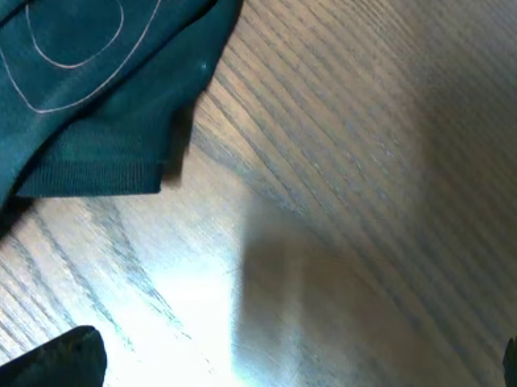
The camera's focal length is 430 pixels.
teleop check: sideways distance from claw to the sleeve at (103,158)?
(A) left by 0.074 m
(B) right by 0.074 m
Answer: A
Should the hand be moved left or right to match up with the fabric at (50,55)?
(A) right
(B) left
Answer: B
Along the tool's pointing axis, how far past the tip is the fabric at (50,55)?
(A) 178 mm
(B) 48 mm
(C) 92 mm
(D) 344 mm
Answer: C
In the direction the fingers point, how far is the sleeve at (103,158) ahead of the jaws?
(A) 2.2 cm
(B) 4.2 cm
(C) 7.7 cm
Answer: C
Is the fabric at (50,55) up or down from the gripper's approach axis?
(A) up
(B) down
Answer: A
